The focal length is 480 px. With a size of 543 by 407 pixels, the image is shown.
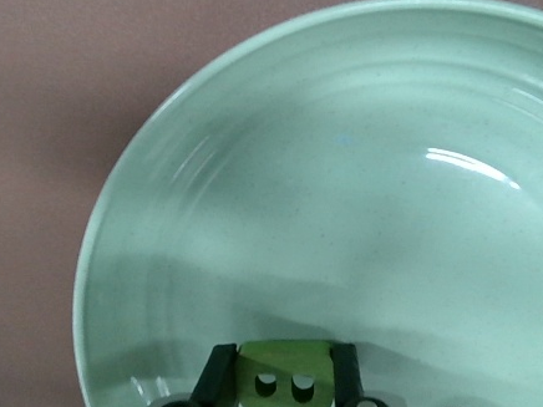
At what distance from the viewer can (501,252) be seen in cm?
14.4

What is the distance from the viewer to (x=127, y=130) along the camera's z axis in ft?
0.529

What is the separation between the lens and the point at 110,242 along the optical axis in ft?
0.497

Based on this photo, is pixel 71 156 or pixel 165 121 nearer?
pixel 165 121

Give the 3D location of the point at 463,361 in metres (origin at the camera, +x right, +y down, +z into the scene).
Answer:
(0.063, 0.052, 0.152)

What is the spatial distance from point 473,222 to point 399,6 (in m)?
0.068

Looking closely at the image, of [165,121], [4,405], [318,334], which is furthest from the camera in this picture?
[4,405]

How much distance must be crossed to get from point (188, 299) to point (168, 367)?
0.083 feet

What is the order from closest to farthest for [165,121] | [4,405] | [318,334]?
[165,121]
[318,334]
[4,405]

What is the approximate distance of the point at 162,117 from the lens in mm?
137

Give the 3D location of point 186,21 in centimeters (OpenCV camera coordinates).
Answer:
(-2.6, -5.6, 15.1)

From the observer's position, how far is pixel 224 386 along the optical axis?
14.0 cm

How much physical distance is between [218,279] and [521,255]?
97 millimetres

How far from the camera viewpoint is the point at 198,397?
0.128m

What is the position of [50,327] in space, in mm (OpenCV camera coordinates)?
(-79, 45, 181)

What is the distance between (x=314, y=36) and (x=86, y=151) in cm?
8.6

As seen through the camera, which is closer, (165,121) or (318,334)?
(165,121)

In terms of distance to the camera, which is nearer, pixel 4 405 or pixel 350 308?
pixel 350 308

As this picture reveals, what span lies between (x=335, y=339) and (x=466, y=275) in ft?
0.155

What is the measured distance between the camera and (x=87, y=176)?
0.547 ft

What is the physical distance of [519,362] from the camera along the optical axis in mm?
149

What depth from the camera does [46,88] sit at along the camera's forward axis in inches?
6.43

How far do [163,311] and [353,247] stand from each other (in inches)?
2.61
